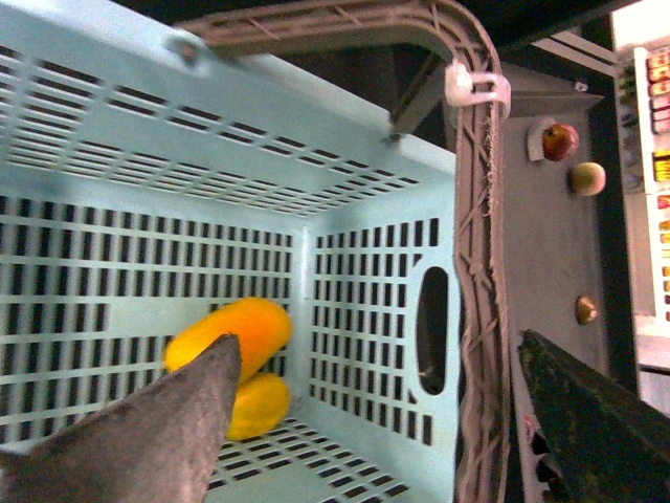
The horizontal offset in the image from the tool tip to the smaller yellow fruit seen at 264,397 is 0.073 m left.
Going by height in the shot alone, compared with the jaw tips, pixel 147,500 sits lower.
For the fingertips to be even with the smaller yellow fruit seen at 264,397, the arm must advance 0.181 m.
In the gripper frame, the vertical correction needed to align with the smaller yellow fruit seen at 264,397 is 0.227 m down.
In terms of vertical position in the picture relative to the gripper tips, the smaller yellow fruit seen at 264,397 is further down.
